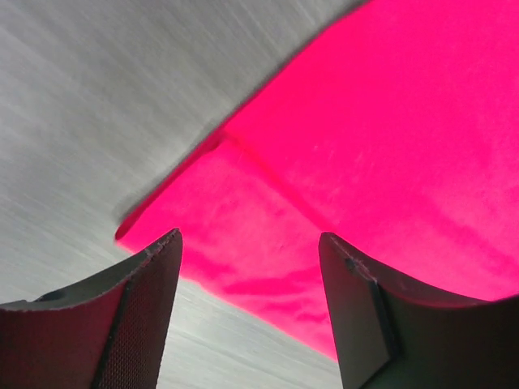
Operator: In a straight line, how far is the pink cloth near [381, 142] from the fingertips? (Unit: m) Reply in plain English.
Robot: It measures 0.139 m.
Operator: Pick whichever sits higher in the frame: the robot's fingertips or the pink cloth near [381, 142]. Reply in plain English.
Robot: In the frame, the pink cloth near [381, 142] appears higher than the robot's fingertips.
